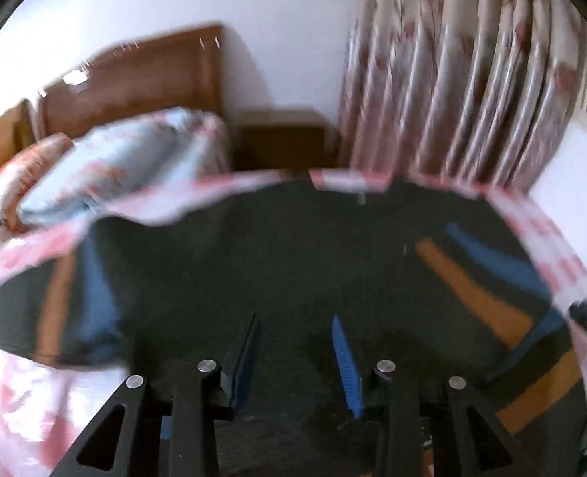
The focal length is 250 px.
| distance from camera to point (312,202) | 25.1 cm. |
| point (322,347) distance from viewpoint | 14.3 cm. |
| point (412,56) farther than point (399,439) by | 57.8 cm. |
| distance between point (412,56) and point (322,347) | 95.0 cm. |
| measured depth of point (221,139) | 110.6 cm. |
